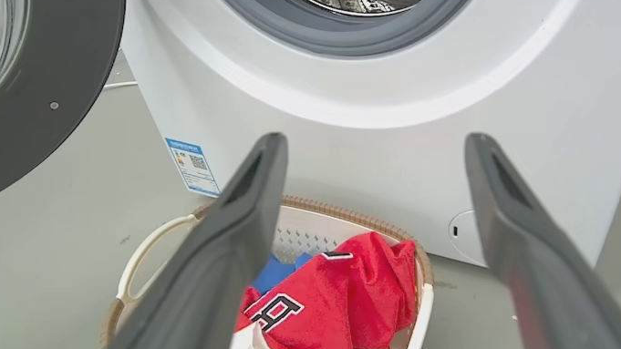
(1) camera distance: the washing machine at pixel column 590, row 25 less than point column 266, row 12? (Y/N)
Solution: Y
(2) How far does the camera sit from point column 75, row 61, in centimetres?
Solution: 49.3 cm
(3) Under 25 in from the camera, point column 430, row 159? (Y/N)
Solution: Y
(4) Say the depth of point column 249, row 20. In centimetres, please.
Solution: 50.0 cm
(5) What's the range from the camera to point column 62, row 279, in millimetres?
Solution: 746 mm
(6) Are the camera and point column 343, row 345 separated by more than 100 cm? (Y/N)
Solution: N
